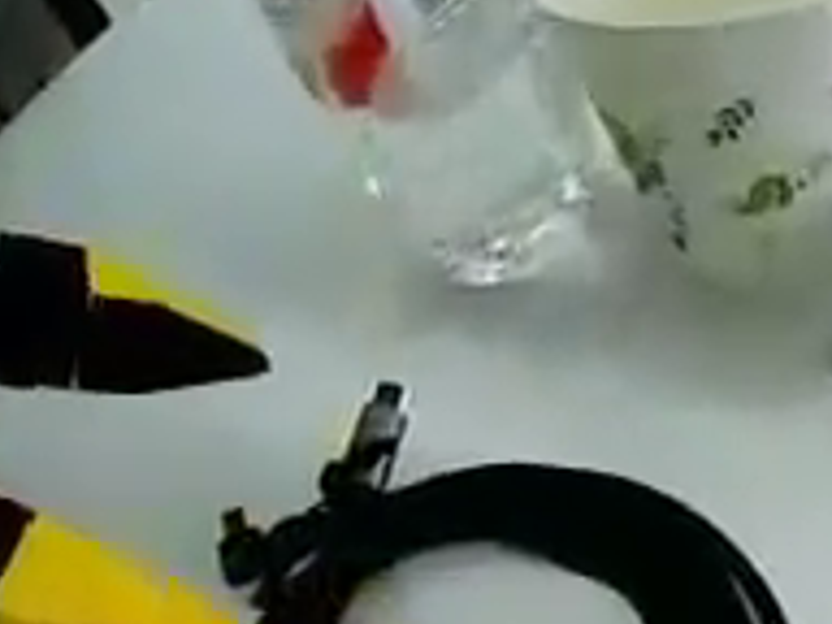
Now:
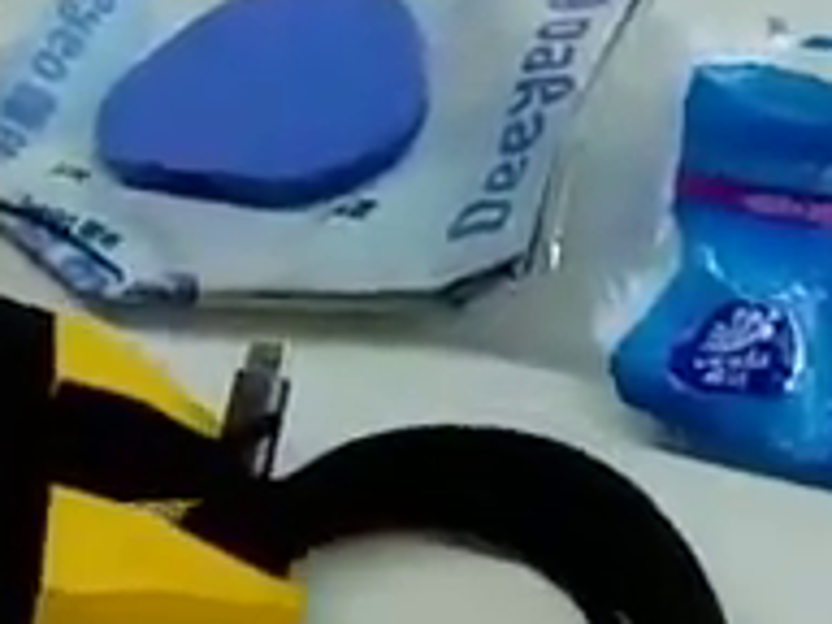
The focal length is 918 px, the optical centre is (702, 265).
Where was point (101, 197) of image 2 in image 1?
out of view
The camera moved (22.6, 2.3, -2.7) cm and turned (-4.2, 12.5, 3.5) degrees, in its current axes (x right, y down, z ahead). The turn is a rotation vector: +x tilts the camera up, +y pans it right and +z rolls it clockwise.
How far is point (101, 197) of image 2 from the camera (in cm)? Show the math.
In image 1: out of view, so can't triangulate
Depth by eye ≈ 20.6 cm
